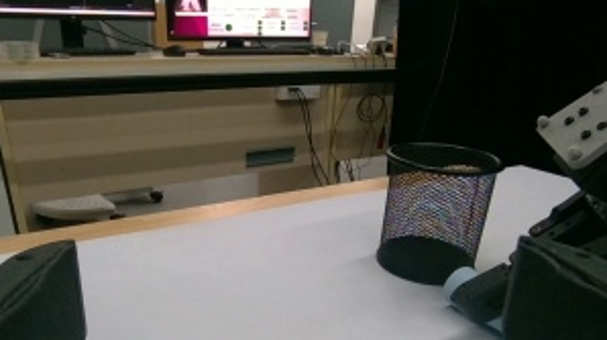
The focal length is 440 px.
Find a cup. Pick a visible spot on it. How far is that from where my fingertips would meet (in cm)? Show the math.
Where the fingertips would meet: pixel (285, 257), depth ≈ 11.4 cm
Cup: pixel (443, 174), depth ≈ 32.0 cm
Forward = object depth − fingertip depth = 32.0 − 11.4 = 20.6 cm
Right of the fingertips ≈ 13.2 cm
Down from the fingertips ≈ -4.7 cm
Distance = √(forward² + right² + down²) = √(20.6² + 13.2² + (-4.7)²) = 24.9 cm
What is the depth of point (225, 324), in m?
0.309
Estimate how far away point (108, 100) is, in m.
1.364
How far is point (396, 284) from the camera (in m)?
0.361
